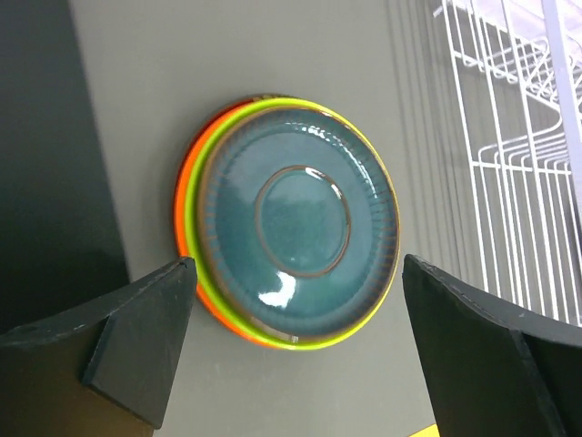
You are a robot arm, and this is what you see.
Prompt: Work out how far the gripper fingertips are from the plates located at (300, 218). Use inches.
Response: 2.9 inches.

